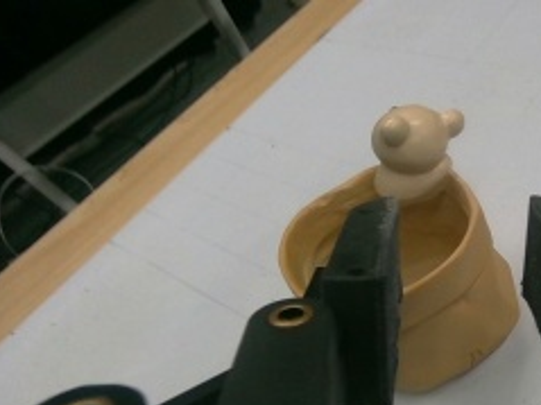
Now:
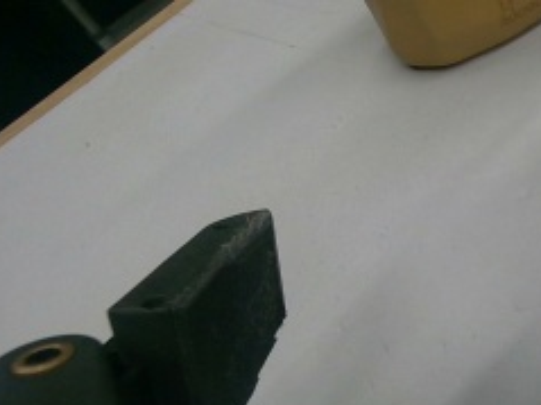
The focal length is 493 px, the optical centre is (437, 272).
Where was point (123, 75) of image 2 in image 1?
[57, 329]
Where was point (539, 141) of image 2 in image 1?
out of view
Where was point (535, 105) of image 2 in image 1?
out of view
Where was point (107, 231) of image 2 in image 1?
out of view
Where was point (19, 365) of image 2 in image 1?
on the gripper
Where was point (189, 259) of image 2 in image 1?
on the gripper
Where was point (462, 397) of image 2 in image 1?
out of view
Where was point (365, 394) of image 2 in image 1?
out of view
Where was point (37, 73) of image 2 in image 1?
out of view
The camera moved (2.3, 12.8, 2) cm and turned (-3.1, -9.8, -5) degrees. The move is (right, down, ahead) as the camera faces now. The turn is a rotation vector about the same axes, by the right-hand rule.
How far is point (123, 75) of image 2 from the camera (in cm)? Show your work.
Match in image 1: (57, 329)
Lens distortion: small
Corrected for the turn = (57, 329) rotated by (3.1, 9.8, 5) degrees = (176, 271)
Parallax in y = 271 - 75 = 196 px
Pixels from centre = 271 - 272 = -1 px
Depth = (focal length × move down - pixels from centre × move ahead) / parallax = (493 × 12.8 - (-1) × 2) / 196 = (6310.4 - (-2)) / 196 = 6312.4 / 196 = 32.2 cm
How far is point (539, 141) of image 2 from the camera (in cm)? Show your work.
Match in image 1: out of view, so can't triangulate
Depth ≈ 16.7 cm
